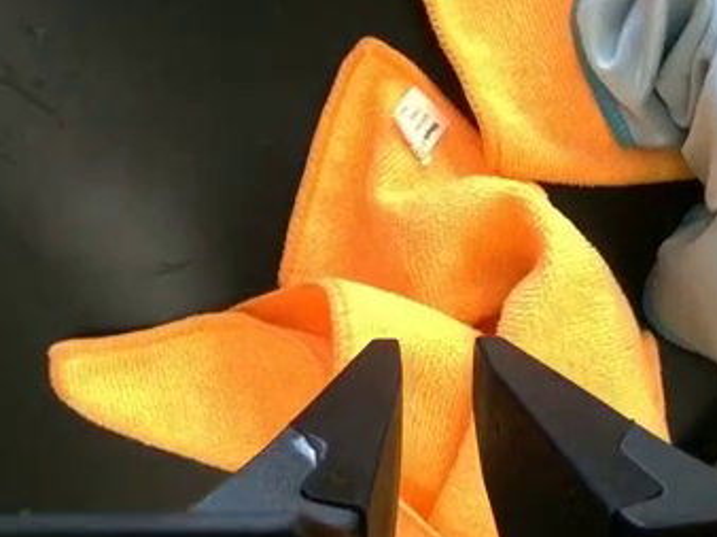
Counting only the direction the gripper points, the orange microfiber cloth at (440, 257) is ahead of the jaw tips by 12.1 centimeters.
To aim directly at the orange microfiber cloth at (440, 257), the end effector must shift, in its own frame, down.
